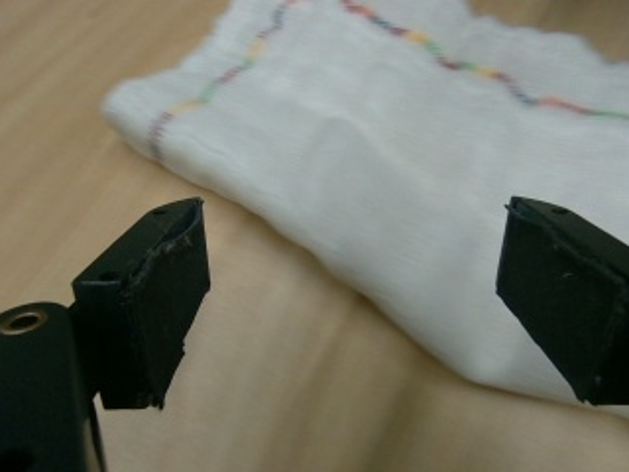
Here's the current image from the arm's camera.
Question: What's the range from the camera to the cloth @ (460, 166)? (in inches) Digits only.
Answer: 7.3

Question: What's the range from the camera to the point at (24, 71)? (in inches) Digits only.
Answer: 9.6

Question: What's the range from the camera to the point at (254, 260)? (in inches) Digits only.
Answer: 7.3

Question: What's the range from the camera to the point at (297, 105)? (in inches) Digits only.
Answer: 7.9

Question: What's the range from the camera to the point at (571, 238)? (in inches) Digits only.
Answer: 3.0

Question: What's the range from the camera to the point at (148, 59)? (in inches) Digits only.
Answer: 9.5

